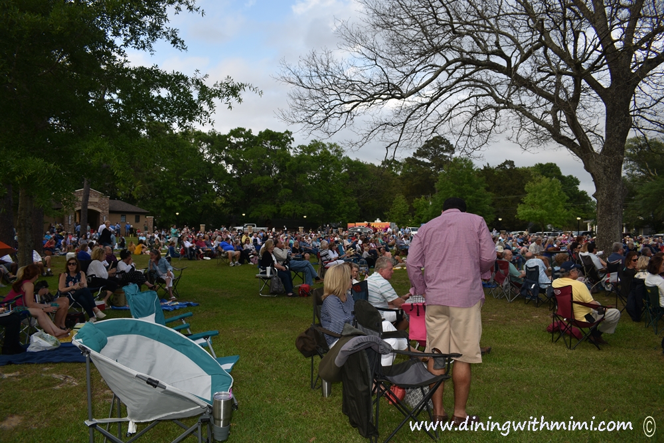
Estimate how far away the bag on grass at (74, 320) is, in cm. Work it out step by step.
Endpoints: (65, 320), (85, 320)
True size: about 32.3 cm
Apparent size = 85 - 65 = 20 px
Focal length: about 480 px
Distance = focal length * true size / apparent size = 480 * 32.3 / 20 = 775.2 cm
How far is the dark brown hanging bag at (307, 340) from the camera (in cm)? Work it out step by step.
Endpoints: (307, 328), (307, 357)
True size: about 28.2 cm
Apparent size = 357 - 328 = 29 px
Distance = focal length * true size / apparent size = 480 * 28.2 / 29 = 466.8 cm
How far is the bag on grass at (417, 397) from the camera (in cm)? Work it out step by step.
Endpoints: (403, 400), (432, 400)
True size: about 23.8 cm
Apparent size = 432 - 403 = 29 px
Distance = focal length * true size / apparent size = 480 * 23.8 / 29 = 393.9 cm
